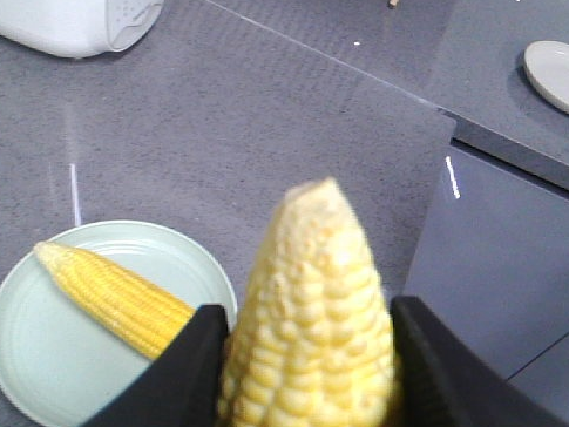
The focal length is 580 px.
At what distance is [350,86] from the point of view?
0.809m

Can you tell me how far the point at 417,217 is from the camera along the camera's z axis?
0.682 meters

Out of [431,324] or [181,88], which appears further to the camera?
[181,88]

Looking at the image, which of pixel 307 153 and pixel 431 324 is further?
pixel 307 153

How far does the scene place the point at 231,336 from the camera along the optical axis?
4.39 inches

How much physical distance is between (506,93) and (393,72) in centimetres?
18.8

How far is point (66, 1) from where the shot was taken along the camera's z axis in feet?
2.009

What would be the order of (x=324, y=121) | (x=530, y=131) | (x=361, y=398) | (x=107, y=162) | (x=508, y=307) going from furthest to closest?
(x=508, y=307) > (x=530, y=131) > (x=324, y=121) > (x=107, y=162) > (x=361, y=398)

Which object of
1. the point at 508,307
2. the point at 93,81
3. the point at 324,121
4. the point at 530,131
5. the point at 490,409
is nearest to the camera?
the point at 490,409

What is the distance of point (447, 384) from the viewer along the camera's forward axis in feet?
0.272

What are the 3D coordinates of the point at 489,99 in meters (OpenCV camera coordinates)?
(0.314, -0.175, 0.869)

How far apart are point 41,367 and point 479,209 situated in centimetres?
67.9

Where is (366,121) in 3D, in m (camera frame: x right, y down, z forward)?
(0.111, -0.124, 0.772)

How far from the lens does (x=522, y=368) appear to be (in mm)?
1143

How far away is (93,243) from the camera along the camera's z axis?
528 millimetres

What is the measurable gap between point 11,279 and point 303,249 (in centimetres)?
45.7

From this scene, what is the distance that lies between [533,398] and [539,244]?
1.498 ft

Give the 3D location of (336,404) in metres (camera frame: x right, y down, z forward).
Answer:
(0.008, 0.031, 0.096)

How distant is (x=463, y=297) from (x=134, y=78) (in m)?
0.693

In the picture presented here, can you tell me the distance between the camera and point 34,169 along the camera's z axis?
23.37 inches

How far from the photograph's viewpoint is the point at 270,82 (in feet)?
2.537

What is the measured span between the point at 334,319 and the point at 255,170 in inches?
22.74
